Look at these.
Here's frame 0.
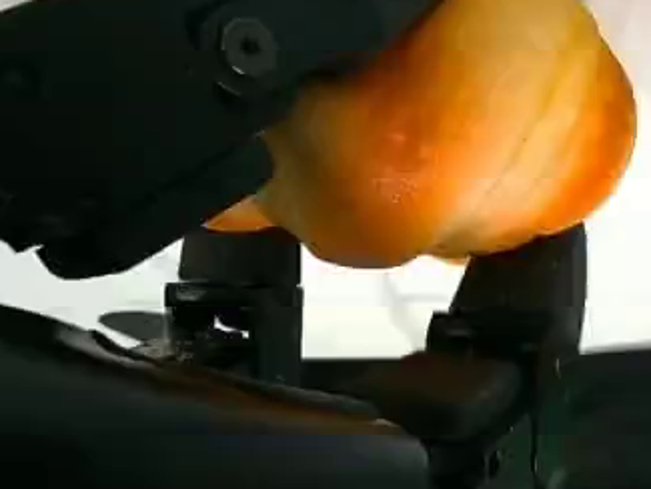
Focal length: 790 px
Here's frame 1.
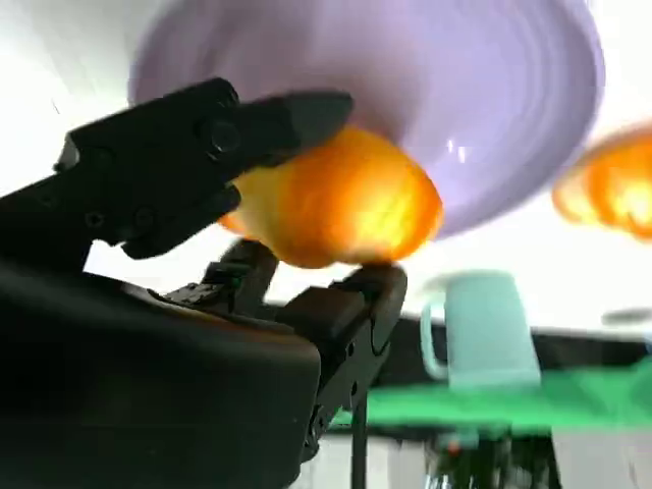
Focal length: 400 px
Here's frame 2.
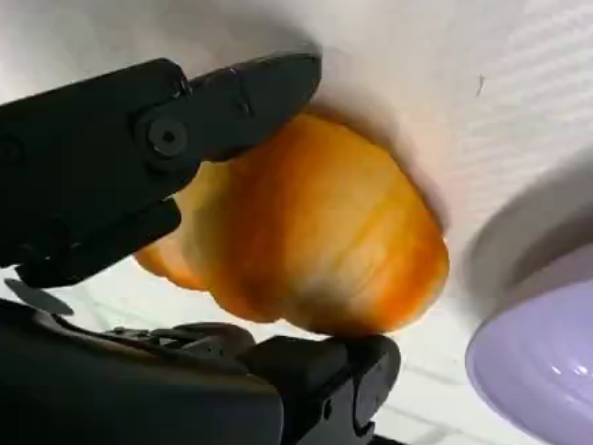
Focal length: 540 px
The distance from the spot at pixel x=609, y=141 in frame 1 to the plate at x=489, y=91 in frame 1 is 8 centimetres.
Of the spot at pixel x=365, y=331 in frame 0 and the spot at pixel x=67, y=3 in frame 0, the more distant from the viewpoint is the spot at pixel x=365, y=331 in frame 0.
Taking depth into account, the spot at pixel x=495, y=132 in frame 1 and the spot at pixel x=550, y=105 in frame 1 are 3 centimetres apart.
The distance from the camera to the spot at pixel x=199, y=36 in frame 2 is 14 centimetres.
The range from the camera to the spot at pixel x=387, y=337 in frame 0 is 48 centimetres.
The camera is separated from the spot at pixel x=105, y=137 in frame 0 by 8 centimetres.
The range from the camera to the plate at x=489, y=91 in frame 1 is 18 centimetres.
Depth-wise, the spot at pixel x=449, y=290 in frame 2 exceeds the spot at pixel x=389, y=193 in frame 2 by 8 centimetres.
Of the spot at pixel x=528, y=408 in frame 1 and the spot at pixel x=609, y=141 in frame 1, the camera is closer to the spot at pixel x=609, y=141 in frame 1.
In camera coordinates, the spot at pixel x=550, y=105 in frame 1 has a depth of 17 centimetres.
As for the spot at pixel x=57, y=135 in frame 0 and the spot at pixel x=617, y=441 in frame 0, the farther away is the spot at pixel x=617, y=441 in frame 0.
